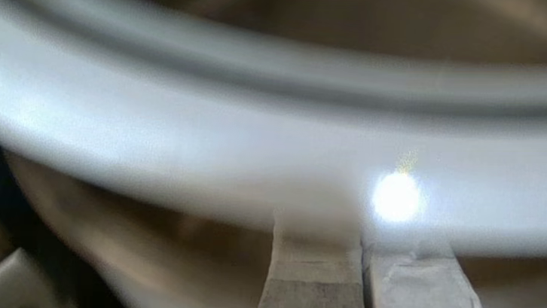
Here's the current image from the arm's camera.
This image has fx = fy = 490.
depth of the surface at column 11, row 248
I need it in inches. approximately 10.8 inches
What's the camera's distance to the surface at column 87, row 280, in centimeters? approximately 25.5 centimeters
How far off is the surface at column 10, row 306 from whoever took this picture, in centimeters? approximately 25.1 centimeters
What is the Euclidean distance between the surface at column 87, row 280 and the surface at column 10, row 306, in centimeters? approximately 3.8 centimeters
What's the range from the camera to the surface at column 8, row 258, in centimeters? approximately 27.0 centimeters
